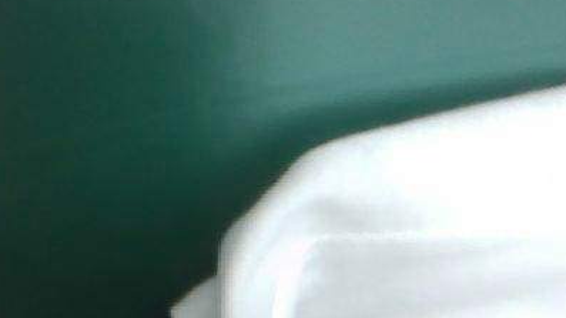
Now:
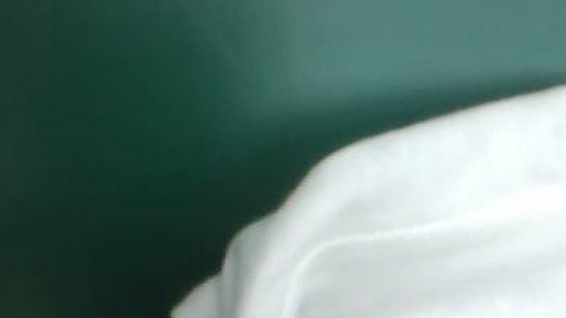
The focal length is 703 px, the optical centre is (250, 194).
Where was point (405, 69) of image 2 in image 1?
[432, 13]
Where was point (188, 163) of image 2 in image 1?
[158, 113]
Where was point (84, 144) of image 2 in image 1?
[27, 81]
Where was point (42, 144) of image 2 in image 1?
out of view
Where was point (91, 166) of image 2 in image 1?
[35, 109]
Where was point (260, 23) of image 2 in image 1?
out of view
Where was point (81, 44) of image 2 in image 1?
out of view
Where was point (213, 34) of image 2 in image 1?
out of view
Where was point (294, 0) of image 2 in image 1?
out of view
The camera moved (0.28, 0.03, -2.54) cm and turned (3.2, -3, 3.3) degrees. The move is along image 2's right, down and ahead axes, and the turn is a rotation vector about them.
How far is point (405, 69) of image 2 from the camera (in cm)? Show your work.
In image 1: (432, 13)
Lens distortion: small
Without the rotation = (432, 13) rotated by (-3.2, 3, -3.3) degrees = (459, 41)
Shift in x = 459 - 405 = 54 px
Pixels from centre = 459 - 250 = 209 px
Depth = (focal length × move right - pixels from centre × move ahead) / shift = (703 × 0.28 - 209 × (-2.54)) / 54 = (196.84 - (-530.86)) / 54 = 727.7 / 54 = 13.5 cm
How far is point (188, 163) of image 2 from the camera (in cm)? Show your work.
In image 1: (158, 113)
Lens distortion: small
Without the rotation = (158, 113) rotated by (-3.2, 3, -3.3) degrees = (192, 157)
Shift in y = 157 - 163 = -6 px, too small to triangulate
Estimated depth ≈ 13.7 cm
